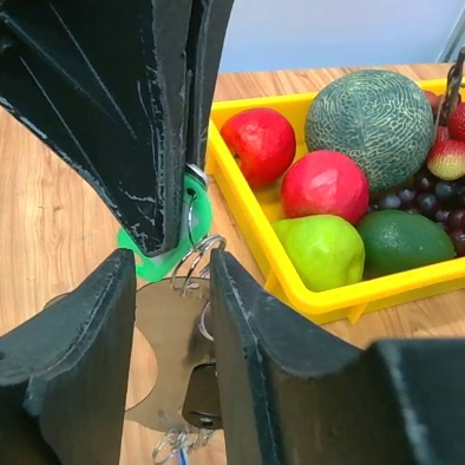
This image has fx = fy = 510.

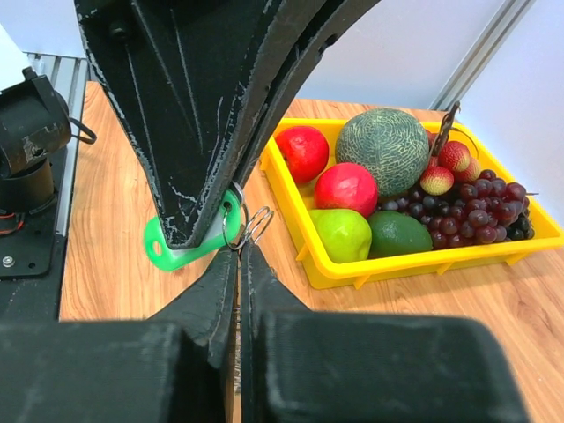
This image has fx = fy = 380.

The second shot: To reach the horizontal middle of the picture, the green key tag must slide right.
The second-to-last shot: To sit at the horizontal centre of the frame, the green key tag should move right.
